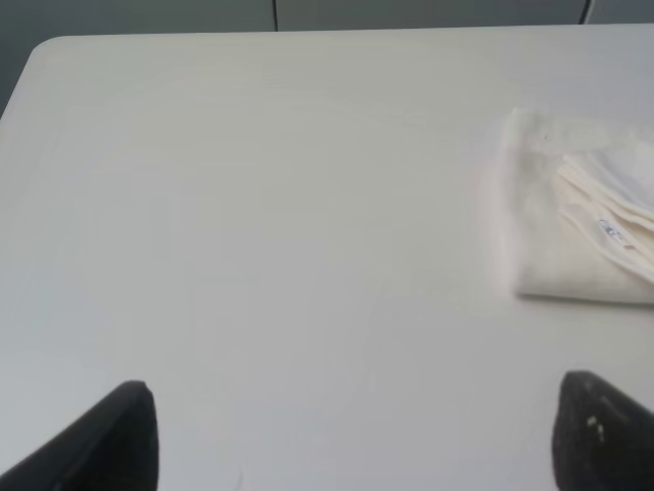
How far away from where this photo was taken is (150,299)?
0.45 m

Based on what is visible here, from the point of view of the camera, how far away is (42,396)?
40.7cm

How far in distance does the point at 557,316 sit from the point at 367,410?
158mm

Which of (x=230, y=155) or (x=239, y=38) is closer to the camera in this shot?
(x=230, y=155)

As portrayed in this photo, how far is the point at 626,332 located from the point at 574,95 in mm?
265

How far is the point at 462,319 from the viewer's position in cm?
44.9

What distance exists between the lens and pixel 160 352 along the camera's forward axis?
1.403ft

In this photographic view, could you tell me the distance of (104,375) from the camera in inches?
16.39

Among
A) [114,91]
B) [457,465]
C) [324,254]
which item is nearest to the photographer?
[457,465]

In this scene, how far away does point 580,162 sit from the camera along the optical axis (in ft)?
1.68

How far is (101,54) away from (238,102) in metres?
0.16

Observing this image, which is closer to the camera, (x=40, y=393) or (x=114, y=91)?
(x=40, y=393)

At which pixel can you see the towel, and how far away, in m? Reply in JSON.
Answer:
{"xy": [573, 220], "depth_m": 0.477}

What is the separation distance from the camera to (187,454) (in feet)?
1.26

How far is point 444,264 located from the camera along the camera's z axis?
0.48 metres

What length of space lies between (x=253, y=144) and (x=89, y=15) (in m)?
0.36

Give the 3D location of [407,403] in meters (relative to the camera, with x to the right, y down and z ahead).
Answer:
(0.049, 0.101, 0.408)

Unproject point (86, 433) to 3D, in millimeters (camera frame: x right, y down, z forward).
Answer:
(-39, 29, 98)
